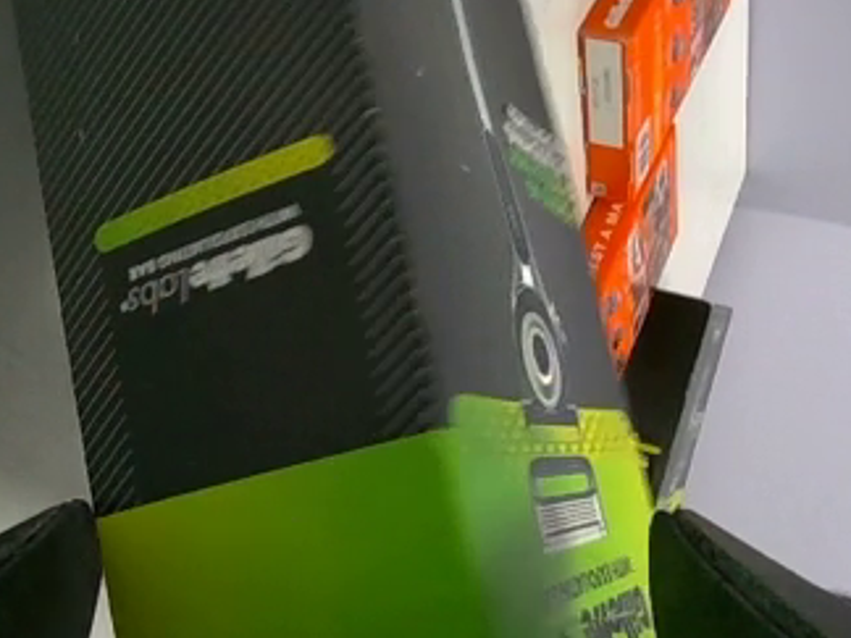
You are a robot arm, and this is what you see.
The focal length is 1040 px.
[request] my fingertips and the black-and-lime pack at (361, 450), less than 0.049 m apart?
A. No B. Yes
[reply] B
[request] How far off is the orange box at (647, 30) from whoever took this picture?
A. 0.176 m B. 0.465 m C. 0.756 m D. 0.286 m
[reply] B
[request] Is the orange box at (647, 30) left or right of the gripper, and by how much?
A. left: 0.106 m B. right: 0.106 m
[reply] B
